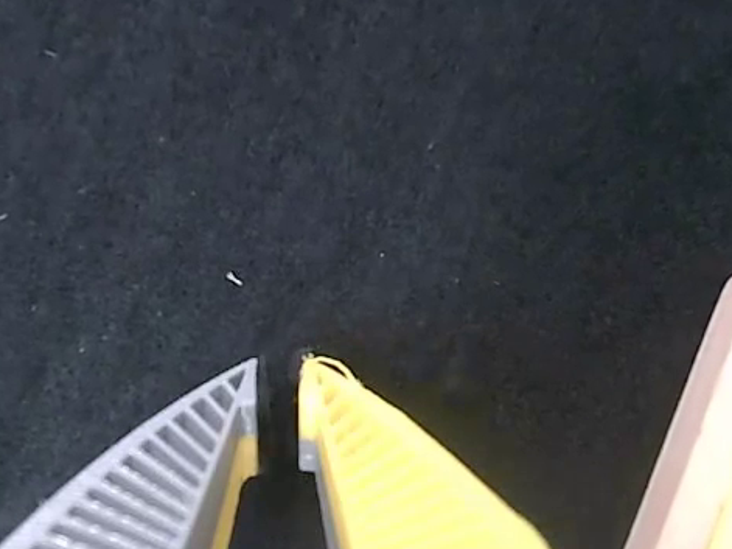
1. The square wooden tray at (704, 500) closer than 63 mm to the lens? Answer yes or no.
no
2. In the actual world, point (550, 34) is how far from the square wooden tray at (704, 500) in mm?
93 mm
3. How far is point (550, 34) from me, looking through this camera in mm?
145 mm
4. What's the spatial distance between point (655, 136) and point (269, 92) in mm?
77 mm
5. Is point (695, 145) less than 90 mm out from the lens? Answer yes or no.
no
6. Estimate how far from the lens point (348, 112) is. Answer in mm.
139 mm
